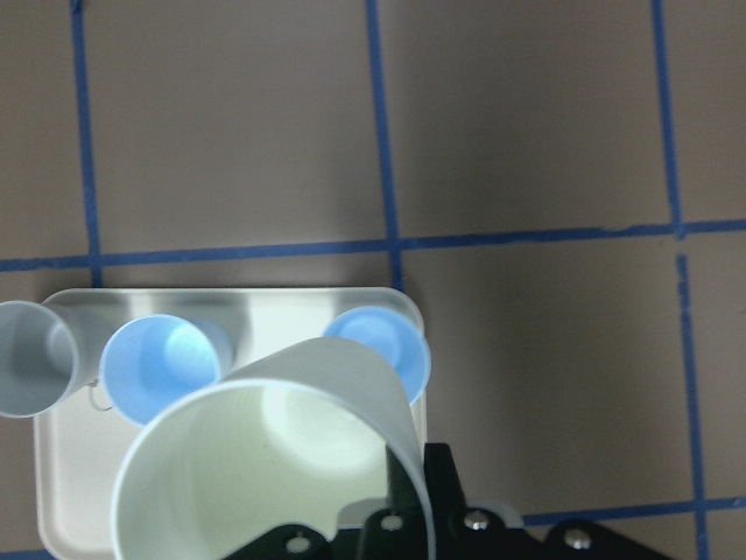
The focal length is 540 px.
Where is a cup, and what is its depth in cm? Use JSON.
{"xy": [288, 442], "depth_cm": 22.0}
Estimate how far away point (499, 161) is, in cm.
44.4
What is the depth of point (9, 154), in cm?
42.6
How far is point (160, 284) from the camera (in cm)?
43.2
